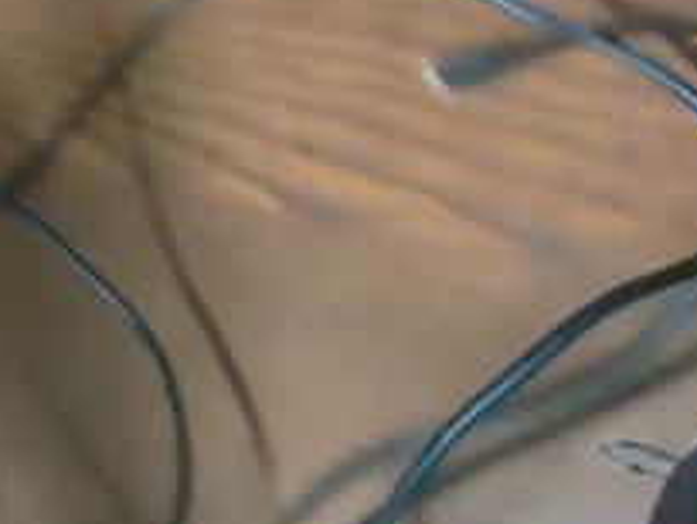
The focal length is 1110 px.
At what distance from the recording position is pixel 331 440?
379 millimetres

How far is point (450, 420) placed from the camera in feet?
1.194

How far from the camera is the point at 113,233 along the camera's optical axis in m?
0.439

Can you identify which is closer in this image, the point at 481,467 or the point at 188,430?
the point at 481,467

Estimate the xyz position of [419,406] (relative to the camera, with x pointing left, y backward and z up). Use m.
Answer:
(-0.021, -0.370, -0.046)

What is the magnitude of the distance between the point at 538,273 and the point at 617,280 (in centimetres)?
2.3

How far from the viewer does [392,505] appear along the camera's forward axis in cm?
36.6

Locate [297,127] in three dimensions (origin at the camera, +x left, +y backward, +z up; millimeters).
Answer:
(20, -413, 50)

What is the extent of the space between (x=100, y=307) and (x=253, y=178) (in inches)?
3.23

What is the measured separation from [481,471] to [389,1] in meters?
0.166

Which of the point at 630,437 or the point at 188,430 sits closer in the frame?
the point at 630,437

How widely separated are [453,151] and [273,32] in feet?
0.300

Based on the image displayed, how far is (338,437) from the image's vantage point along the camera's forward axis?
1.242 feet

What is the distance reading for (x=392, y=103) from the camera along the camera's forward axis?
39.8 centimetres

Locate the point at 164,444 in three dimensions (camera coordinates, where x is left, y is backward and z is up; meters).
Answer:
(0.068, -0.407, -0.067)

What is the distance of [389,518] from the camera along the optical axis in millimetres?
365

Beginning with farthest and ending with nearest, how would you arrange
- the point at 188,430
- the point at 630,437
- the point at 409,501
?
the point at 188,430, the point at 409,501, the point at 630,437

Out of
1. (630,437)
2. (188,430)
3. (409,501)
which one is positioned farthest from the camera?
(188,430)

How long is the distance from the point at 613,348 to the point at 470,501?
0.062 meters

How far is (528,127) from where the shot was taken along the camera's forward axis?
1.229ft

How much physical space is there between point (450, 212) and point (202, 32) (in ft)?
0.438

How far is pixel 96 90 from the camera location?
46.1cm
